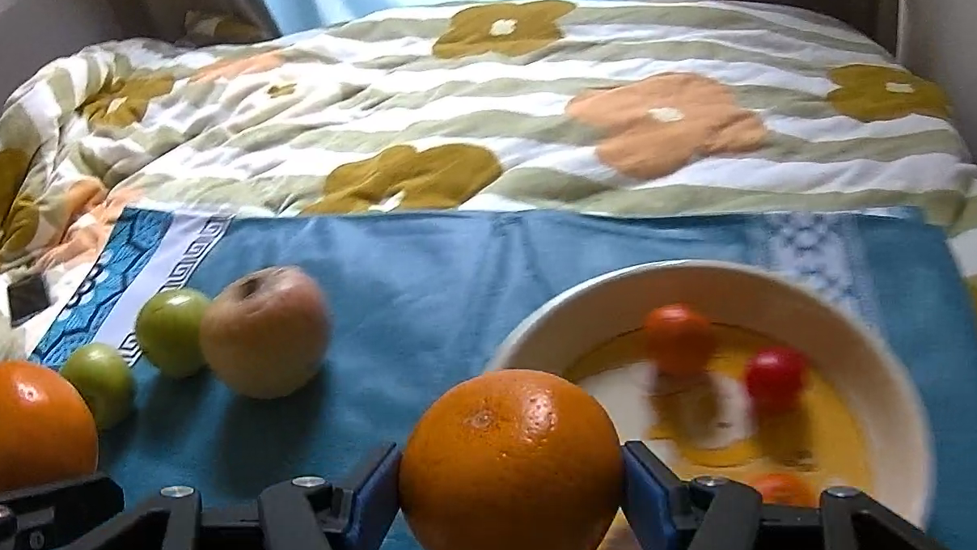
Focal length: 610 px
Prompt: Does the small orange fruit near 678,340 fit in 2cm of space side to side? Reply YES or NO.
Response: NO.

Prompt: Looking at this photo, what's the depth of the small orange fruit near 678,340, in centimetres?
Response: Roughly 27cm from the viewpoint.

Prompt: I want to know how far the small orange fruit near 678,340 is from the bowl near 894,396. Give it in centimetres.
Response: Straight line: 11cm.

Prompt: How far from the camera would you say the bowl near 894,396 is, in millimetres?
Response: 235mm.

